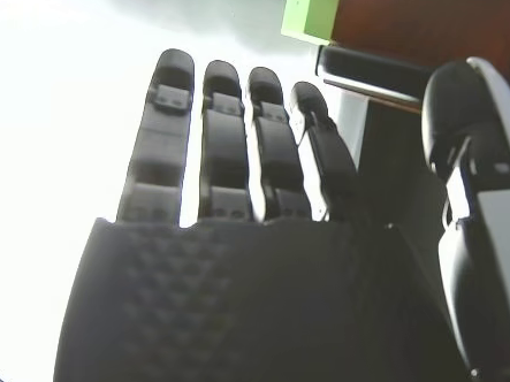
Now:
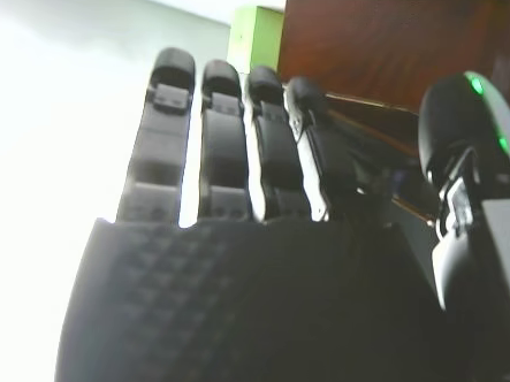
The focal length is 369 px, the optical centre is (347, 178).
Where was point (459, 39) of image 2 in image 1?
[506, 0]
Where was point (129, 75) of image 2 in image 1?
[189, 36]
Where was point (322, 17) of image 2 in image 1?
out of view
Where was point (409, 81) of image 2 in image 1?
[456, 37]
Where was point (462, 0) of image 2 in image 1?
out of view
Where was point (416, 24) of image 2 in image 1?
out of view
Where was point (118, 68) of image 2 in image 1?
[179, 29]
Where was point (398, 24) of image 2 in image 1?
out of view
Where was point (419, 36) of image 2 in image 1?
out of view
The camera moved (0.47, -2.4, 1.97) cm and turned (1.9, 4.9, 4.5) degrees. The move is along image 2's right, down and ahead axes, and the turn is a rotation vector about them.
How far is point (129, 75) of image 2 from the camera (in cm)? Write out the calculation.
Same point in image 1: (189, 36)
Lens distortion: too large to triangulate
Depth ≈ 40.1 cm
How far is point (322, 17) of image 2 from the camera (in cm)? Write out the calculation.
Same point in image 1: out of view, so can't triangulate
Depth ≈ 20.1 cm
